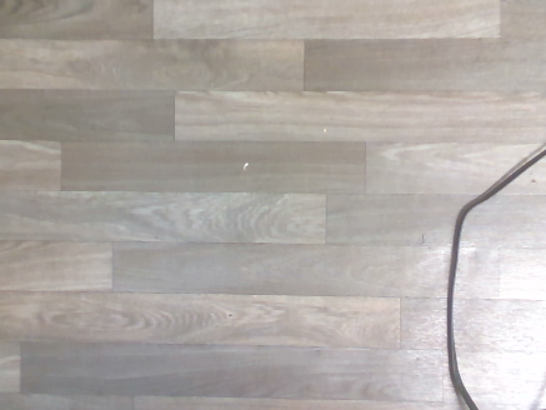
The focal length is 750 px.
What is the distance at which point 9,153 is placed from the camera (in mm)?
994

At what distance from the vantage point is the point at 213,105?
993mm

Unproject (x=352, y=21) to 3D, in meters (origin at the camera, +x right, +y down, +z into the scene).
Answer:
(0.104, -0.239, 0.990)

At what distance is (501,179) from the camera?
0.995 metres

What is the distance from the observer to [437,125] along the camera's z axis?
99.4 centimetres

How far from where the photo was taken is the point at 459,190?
39.20 inches

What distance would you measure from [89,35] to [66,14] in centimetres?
4.1

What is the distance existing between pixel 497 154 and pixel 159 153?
440 millimetres

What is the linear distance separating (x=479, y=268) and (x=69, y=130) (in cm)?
56.6

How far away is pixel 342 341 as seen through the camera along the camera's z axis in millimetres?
1001

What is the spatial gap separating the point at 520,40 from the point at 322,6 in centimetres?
25.7

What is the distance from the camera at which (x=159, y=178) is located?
99.5 centimetres

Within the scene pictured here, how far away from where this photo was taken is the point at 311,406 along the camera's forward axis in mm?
1004

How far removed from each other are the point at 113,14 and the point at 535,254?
0.632 metres

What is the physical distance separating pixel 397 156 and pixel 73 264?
17.77 inches

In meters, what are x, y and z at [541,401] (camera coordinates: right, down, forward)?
(0.344, 0.253, 1.004)

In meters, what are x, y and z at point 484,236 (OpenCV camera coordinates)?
(0.273, 0.041, 0.997)

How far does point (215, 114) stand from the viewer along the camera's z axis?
3.258 ft
